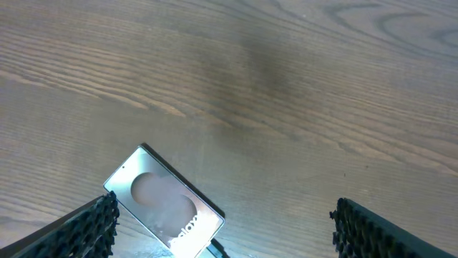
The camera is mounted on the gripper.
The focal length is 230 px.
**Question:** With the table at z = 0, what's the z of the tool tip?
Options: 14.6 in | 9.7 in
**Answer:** 9.7 in

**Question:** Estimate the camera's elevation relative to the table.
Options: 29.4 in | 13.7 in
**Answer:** 13.7 in

